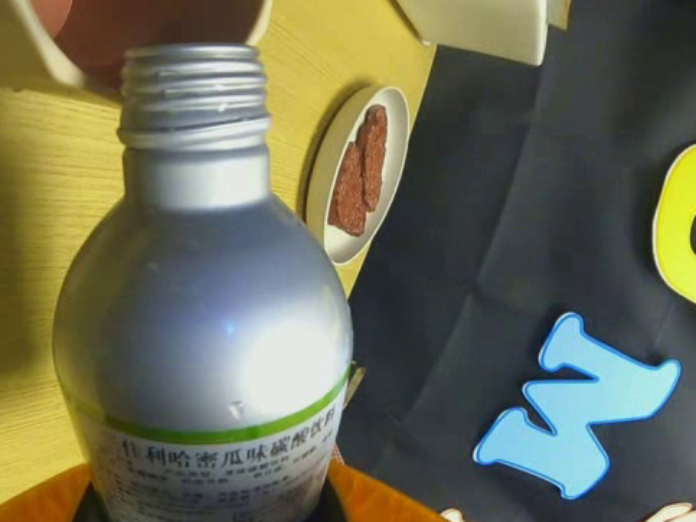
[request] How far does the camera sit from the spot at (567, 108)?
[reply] Approximately 70.8 centimeters.
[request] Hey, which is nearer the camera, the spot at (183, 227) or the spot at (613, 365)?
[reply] The spot at (183, 227).
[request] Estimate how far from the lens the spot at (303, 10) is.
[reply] Approximately 34.0 centimeters.
